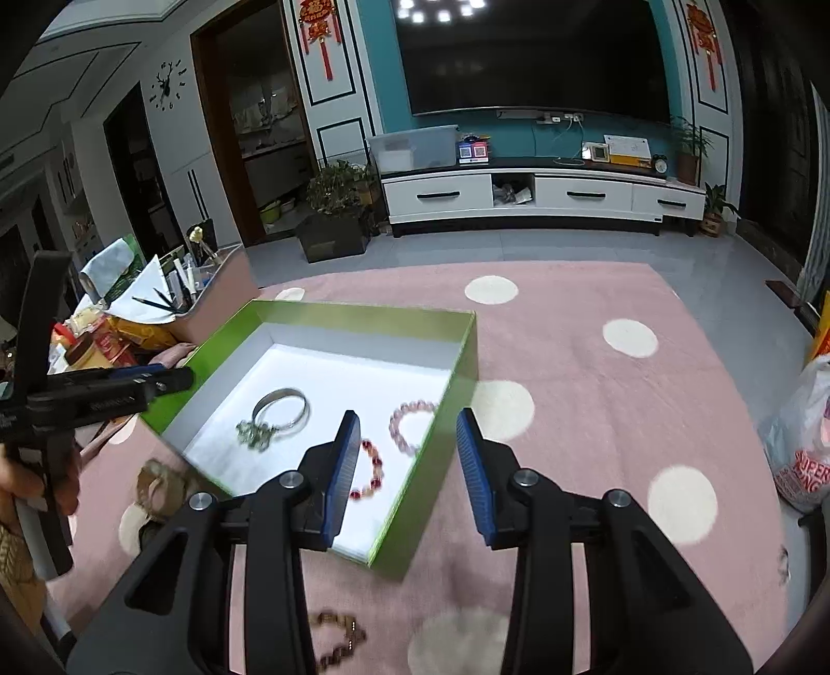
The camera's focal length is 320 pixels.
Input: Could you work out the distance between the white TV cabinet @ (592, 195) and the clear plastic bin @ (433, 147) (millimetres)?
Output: 917 millimeters
